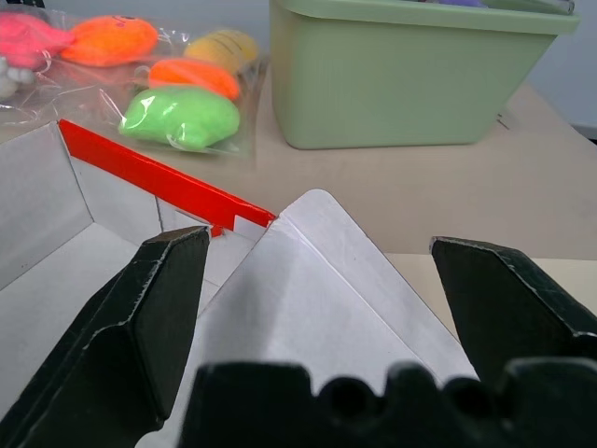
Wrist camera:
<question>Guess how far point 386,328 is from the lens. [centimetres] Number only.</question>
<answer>16.1</answer>
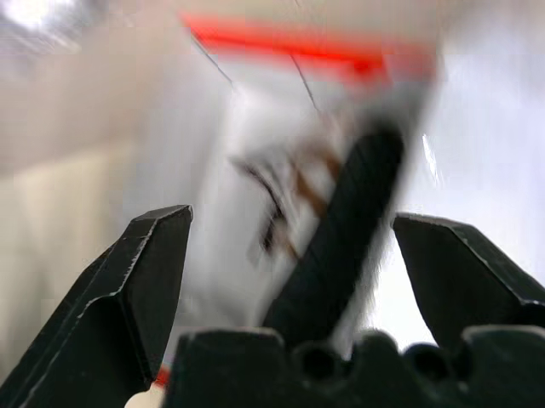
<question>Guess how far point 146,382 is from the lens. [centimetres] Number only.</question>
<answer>6.9</answer>
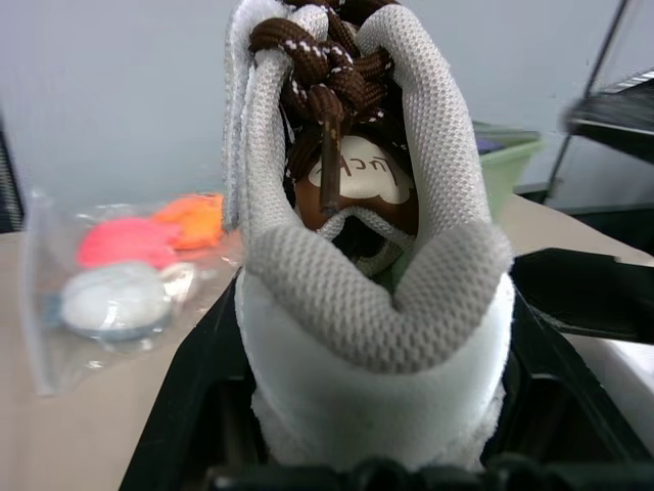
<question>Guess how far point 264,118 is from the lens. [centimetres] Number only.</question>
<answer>7.0</answer>
